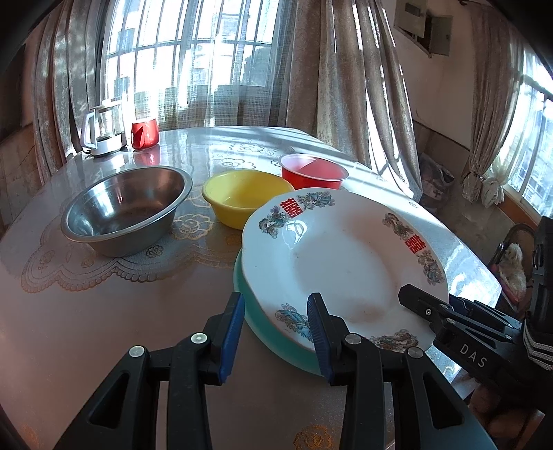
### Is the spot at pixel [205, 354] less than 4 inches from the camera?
yes

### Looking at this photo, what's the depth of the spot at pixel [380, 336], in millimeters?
135 millimeters

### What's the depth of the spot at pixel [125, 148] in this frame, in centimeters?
50.1 centimeters

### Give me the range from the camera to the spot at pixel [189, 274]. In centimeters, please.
19.4 centimeters

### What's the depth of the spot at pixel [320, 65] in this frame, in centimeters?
75.1 centimeters

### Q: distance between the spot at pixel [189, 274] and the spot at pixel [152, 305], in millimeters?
49 millimeters

